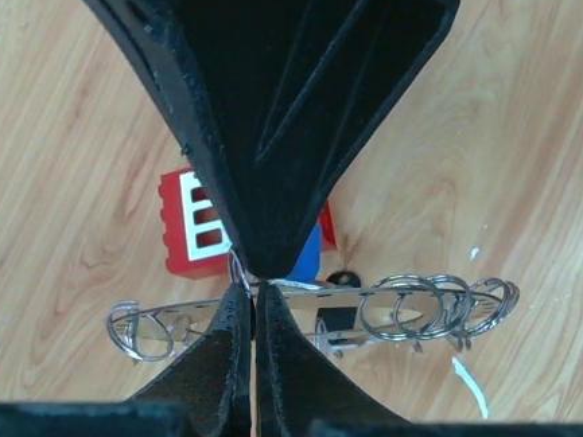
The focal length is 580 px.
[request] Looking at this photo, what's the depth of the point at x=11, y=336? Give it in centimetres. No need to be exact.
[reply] 41 centimetres
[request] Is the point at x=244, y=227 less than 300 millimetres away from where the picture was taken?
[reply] yes
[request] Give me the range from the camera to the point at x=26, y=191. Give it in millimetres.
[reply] 436 millimetres
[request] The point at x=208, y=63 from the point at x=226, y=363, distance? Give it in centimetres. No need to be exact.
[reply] 5 centimetres
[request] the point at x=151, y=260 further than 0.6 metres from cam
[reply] no
